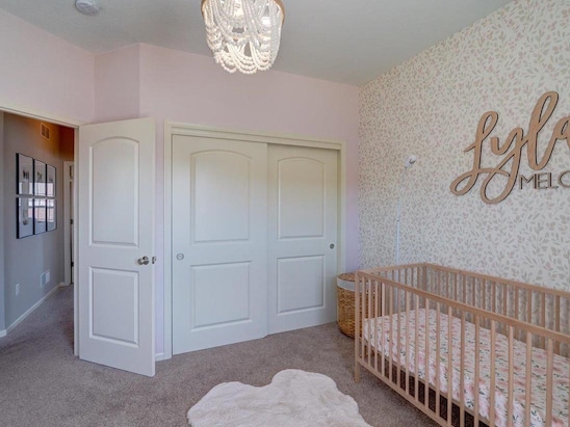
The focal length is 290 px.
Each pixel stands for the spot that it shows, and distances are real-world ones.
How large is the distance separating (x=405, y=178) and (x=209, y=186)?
173 centimetres

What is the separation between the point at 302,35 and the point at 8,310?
11.9ft

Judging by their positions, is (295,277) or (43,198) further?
(43,198)

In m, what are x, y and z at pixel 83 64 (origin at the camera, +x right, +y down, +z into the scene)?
(-1.64, -1.21, 2.33)

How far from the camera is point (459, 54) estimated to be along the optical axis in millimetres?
2099

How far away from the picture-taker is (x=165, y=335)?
233cm

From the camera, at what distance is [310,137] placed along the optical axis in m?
2.87

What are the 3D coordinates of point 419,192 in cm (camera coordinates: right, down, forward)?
(113, -18, 243)

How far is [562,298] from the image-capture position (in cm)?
159

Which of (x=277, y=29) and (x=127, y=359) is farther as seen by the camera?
(x=127, y=359)

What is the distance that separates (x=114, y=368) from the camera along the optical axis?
2.15m

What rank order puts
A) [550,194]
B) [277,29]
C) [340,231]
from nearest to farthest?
1. [277,29]
2. [550,194]
3. [340,231]

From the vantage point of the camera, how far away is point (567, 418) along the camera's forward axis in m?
1.05

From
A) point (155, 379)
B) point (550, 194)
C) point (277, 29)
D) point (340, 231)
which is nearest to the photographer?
point (277, 29)

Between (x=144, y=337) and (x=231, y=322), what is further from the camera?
(x=231, y=322)

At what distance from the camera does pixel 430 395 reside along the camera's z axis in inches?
71.2

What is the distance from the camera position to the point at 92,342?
7.29 feet

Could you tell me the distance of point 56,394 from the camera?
72.5 inches

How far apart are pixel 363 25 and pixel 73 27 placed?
2071 millimetres

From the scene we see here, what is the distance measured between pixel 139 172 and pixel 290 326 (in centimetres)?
198

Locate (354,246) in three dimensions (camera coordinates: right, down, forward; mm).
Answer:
(749, 360, 3120)

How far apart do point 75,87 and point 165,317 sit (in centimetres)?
198

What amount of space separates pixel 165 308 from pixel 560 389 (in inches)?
95.1
